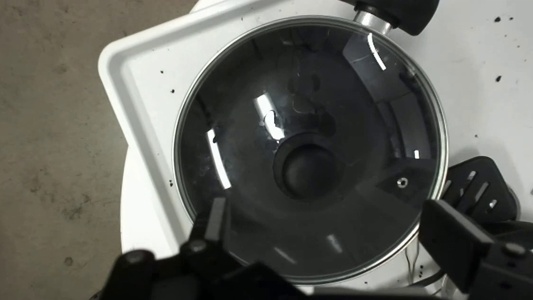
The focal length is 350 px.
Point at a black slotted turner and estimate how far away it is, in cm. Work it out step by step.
Pixel: (475, 189)
Edge pixels: (458, 164), (492, 221)
Size in pixels = sqrt((492 - 458)^2 + (221 - 164)^2) = 66 px
True size ≈ 7.8 cm
Depth = focal length * true size / size in pixels = 350 * 7.8 / 66 = 41.4 cm
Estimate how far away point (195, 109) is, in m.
0.35
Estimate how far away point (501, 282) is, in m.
0.09
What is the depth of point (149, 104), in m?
0.46
